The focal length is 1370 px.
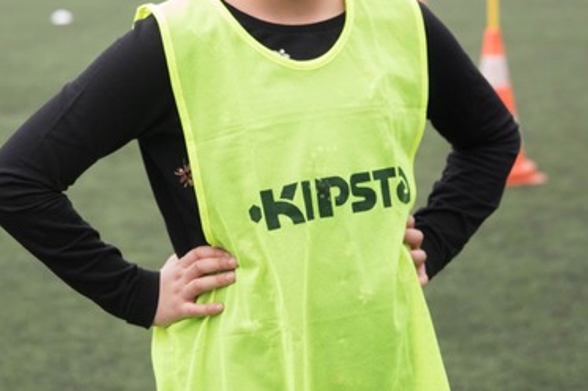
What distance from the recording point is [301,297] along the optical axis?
6.88 ft

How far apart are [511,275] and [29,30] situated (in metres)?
12.8

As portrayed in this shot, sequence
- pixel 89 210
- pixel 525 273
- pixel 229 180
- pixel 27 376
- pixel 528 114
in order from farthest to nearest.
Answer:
1. pixel 528 114
2. pixel 89 210
3. pixel 525 273
4. pixel 27 376
5. pixel 229 180

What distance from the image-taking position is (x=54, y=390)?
472cm

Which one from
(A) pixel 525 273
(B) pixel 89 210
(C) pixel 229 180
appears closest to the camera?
(C) pixel 229 180

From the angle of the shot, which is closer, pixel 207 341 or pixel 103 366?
pixel 207 341

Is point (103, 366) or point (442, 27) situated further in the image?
point (103, 366)

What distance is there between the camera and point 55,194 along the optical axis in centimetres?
215

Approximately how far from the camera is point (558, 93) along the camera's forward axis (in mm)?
11369

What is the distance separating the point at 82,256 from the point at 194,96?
0.33 metres

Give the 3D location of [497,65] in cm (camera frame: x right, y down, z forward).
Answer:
(117, -75, 783)

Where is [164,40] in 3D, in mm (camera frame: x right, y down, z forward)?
(-195, -234, 2061)

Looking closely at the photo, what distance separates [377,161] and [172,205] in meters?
0.33

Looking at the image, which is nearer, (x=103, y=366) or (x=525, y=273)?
(x=103, y=366)

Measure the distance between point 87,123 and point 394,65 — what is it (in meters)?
0.50

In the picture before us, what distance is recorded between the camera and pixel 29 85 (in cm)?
1231

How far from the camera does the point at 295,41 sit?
212 cm

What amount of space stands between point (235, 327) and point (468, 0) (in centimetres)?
1981

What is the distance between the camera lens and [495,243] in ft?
21.6

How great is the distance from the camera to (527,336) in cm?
515

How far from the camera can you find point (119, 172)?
28.3 ft

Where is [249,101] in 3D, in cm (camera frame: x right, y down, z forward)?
(-7, -14, 207)

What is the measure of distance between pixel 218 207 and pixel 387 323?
33 cm
